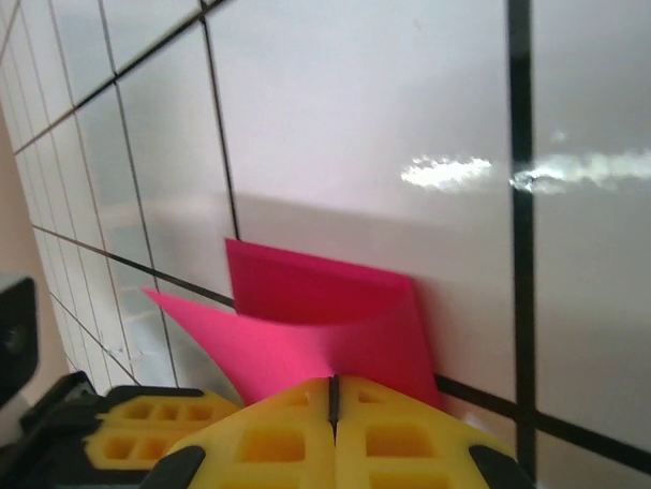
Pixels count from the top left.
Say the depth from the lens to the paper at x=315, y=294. Estimated at 12 centimetres.
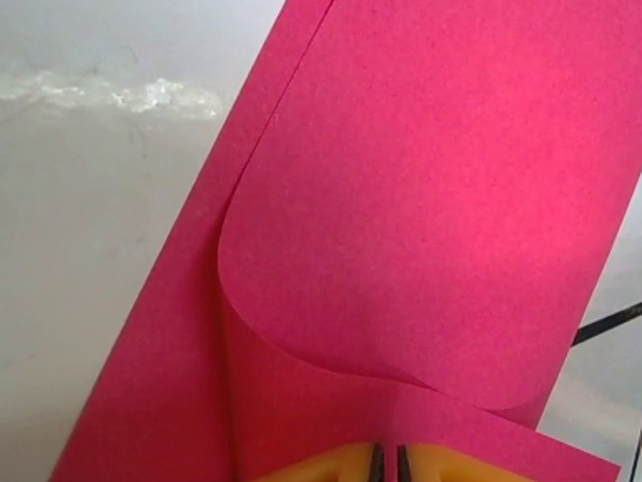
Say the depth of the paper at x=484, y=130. Estimated at 10 centimetres.
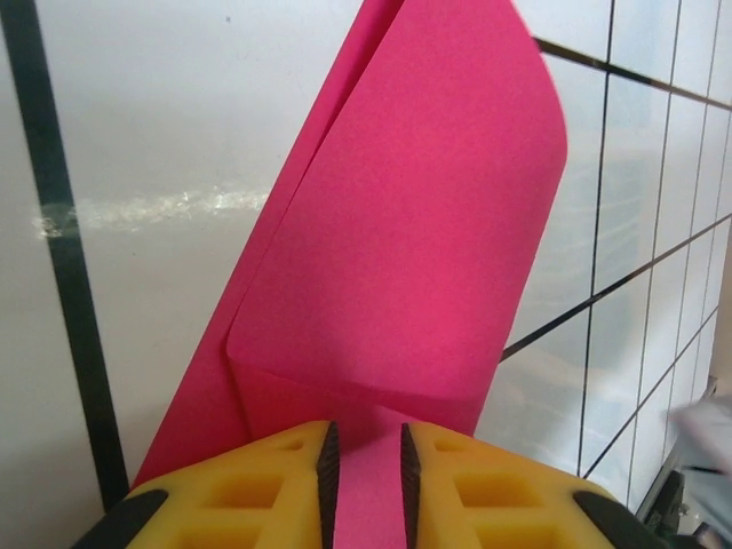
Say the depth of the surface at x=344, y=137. Estimated at 9 centimetres.
